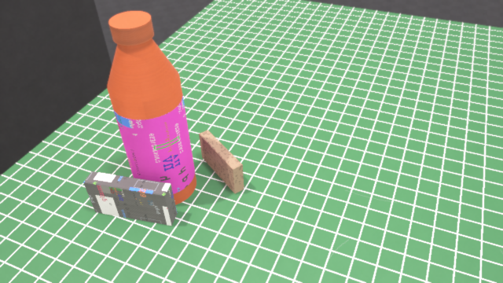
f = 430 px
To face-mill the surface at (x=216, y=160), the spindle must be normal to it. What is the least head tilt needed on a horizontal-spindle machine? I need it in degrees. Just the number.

0

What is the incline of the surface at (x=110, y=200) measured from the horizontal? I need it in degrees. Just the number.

90

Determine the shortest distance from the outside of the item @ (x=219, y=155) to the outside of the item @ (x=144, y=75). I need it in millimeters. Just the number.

18

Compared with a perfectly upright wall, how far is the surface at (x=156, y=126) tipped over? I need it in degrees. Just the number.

0

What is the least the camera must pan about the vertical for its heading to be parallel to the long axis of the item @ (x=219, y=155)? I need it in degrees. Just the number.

33

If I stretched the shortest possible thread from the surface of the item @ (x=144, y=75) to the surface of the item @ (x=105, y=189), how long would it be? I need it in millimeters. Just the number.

4

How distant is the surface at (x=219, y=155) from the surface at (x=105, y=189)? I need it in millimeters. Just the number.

105

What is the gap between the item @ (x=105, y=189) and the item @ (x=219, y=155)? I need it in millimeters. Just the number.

56

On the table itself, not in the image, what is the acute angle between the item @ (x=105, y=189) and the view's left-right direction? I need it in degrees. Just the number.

13

